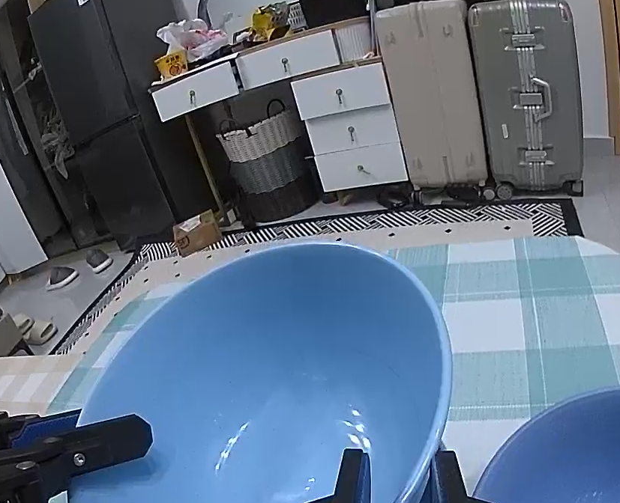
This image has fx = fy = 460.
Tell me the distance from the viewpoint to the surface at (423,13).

5 ft

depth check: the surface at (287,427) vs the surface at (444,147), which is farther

the surface at (444,147)

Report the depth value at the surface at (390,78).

6 ft

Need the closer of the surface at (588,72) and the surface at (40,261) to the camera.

the surface at (588,72)

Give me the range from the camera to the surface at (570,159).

5 ft

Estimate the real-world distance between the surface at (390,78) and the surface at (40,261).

10 ft

